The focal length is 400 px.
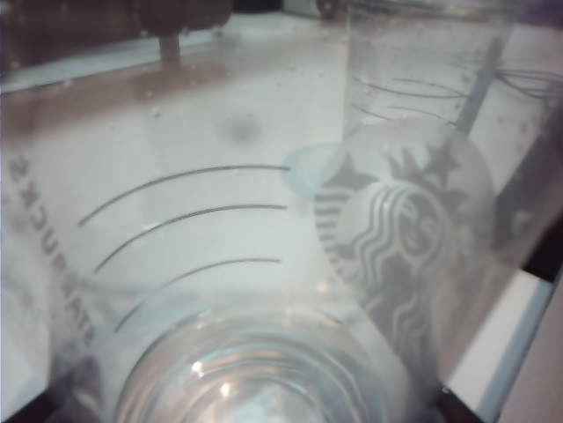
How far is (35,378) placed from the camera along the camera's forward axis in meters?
0.148

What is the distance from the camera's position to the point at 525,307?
0.524 feet

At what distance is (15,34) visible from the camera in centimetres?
35.2

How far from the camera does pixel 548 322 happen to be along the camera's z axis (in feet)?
0.503

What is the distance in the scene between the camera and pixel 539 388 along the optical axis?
0.426ft

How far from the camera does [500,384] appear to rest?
0.427 feet

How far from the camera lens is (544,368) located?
136mm

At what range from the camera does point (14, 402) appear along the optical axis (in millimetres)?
140
